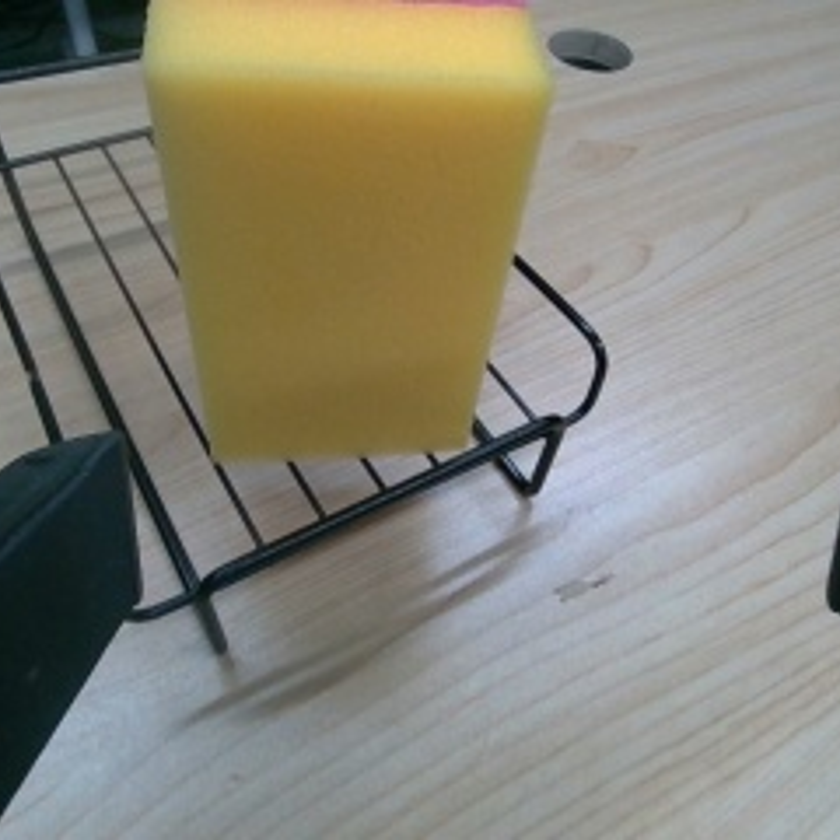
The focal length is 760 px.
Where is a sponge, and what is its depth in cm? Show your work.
Position in the image: (348, 225)
Opposite edges: (173, 231), (516, 231)
Size in the image = 516 - 173 = 343 px
Actual size: about 6.7 cm
Distance from the camera = focal length * actual size / size in the image = 760 * 6.7 / 343 = 14.8 cm
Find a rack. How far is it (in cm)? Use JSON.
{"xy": [565, 376], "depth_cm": 28.2}
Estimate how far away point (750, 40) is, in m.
0.466
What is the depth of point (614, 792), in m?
0.195
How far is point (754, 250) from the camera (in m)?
0.337
